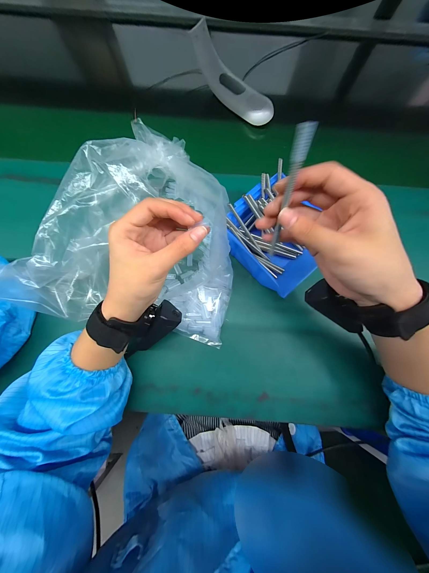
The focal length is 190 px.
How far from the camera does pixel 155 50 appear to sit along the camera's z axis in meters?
1.182

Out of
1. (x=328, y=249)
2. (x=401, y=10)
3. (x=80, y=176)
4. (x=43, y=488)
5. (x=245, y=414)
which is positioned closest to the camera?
(x=328, y=249)

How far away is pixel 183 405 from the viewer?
270 millimetres

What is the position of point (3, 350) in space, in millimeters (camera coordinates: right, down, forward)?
(-282, 85, 257)

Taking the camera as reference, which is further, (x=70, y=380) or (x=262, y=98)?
(x=262, y=98)

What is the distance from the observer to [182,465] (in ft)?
1.082

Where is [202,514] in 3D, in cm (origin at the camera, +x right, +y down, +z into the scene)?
(-1.2, 22.2, 18.7)

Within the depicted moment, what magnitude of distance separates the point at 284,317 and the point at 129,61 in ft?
6.065

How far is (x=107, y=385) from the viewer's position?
8.32 inches

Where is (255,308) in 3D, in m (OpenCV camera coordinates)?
(0.064, 0.034, 0.297)

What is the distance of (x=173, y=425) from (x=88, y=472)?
0.626 feet

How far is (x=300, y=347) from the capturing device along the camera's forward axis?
29.0 cm

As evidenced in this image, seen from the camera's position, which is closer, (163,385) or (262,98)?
(163,385)

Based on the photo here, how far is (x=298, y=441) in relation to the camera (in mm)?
374

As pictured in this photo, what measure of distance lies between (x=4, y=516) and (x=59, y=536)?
0.045 meters

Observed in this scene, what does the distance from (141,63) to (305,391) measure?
191.9 cm

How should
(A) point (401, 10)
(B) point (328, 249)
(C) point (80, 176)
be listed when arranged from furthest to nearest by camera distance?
(A) point (401, 10), (C) point (80, 176), (B) point (328, 249)

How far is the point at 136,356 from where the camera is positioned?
0.277 m

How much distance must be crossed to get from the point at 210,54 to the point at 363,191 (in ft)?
1.445

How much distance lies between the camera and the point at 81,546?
17.3cm

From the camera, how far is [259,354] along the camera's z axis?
28.6 cm

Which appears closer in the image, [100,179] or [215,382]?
[100,179]

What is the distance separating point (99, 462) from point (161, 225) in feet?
0.900
